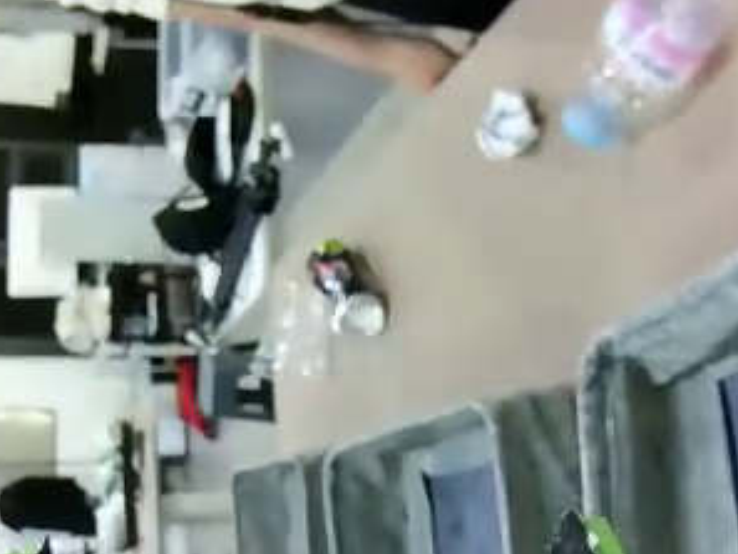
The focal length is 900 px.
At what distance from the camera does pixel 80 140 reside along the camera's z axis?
5.600 meters

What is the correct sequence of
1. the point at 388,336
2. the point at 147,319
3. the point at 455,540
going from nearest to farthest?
the point at 455,540 < the point at 388,336 < the point at 147,319

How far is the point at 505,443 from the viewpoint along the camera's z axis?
0.514m

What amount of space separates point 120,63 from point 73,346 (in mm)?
1798

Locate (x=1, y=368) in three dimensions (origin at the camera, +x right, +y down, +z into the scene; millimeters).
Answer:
(-2248, 557, 5249)

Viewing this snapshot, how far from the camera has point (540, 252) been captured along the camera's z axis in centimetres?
62.1

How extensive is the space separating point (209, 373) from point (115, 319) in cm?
160.5

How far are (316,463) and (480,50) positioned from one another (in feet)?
1.292

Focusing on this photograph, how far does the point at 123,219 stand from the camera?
454.4cm

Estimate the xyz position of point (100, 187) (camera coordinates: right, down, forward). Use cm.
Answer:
(-132.0, -45.1, 435.5)

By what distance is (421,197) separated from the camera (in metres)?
0.801

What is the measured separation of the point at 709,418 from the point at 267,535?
73.6cm

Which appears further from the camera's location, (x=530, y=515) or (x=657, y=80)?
(x=530, y=515)

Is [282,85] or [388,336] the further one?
[282,85]

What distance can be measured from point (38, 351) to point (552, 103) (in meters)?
5.253

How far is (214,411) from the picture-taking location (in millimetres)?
3569

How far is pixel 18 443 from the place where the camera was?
526.0cm

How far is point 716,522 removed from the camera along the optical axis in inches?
16.92

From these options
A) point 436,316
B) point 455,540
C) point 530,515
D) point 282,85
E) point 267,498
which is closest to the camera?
point 530,515

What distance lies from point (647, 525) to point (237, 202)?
1.474 m

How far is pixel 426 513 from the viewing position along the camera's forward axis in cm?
74.8

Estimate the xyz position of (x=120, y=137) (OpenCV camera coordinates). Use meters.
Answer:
(-1.550, -0.887, 5.539)
